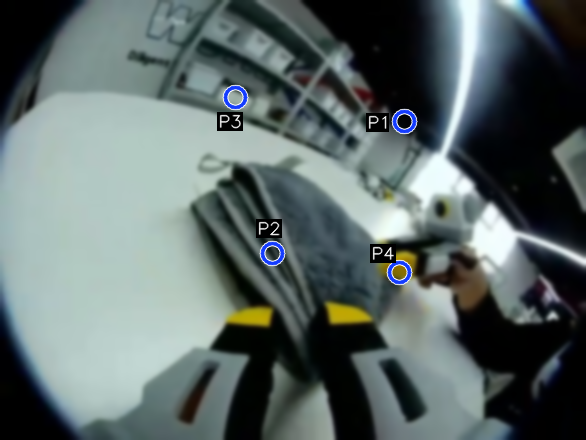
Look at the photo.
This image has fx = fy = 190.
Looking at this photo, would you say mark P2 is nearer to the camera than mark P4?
Yes
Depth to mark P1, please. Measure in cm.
461.2 cm
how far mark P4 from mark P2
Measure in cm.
14.8 cm
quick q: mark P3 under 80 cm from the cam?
No
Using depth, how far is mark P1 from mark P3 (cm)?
501.4 cm
